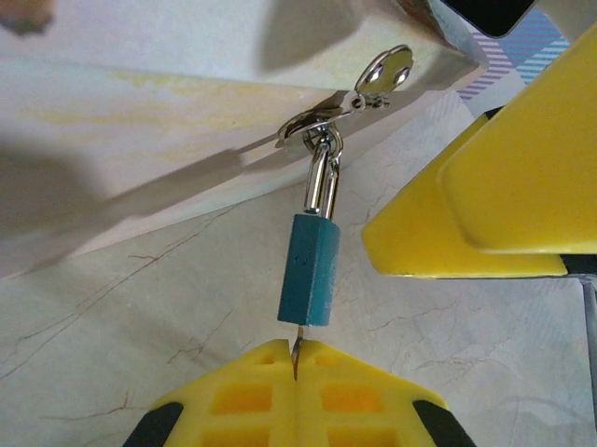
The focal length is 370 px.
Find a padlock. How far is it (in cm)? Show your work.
Location: (310, 275)
Opposite edges: (302, 325), (332, 125)
Apparent span = sqrt((332 - 302)**2 + (325 - 125)**2) = 202 px
Real span ~ 4.7 cm
Depth = focal length * real span / apparent span = 370 * 4.7 / 202 = 8.6 cm
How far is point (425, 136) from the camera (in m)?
0.344
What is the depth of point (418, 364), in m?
0.171
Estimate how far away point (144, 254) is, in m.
0.106
